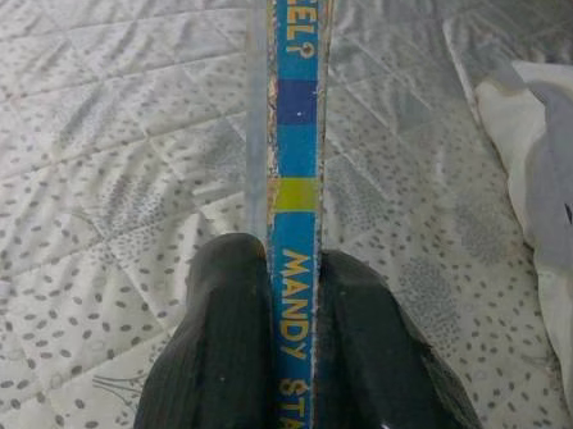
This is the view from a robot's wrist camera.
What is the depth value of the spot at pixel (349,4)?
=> 849 millimetres.
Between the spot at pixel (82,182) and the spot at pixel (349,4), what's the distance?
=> 559 millimetres.
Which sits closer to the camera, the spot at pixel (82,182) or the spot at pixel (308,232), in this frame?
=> The spot at pixel (308,232).
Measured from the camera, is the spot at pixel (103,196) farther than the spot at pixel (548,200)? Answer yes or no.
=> No.
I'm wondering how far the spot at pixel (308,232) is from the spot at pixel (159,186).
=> 448 millimetres.
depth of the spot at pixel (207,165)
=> 542 millimetres.
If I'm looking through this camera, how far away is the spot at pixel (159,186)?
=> 506 millimetres.
